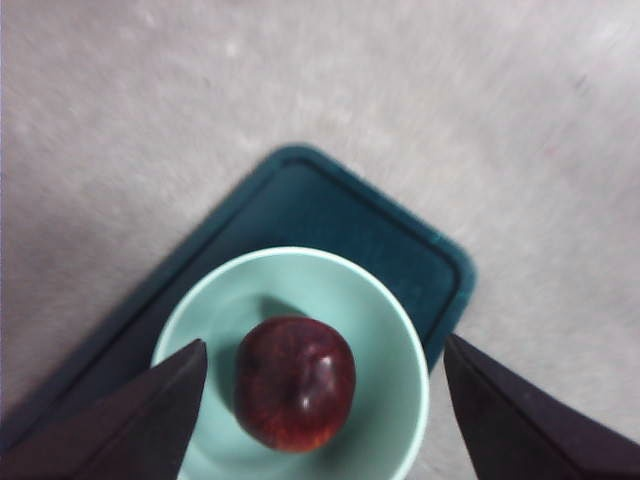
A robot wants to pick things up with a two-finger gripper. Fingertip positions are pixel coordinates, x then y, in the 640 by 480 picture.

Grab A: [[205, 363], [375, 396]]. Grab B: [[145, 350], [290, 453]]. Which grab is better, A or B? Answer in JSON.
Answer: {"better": "A", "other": "finger_hits_object"}

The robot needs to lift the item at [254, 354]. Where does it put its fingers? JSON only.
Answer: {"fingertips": [[225, 329], [360, 438]]}

